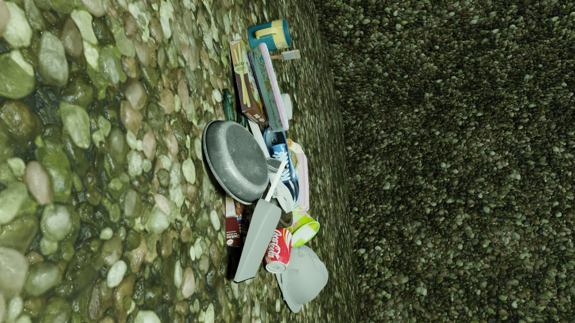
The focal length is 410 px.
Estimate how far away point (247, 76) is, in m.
1.01
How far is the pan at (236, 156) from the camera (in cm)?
90.7
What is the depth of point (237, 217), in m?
0.83
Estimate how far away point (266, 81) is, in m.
1.00
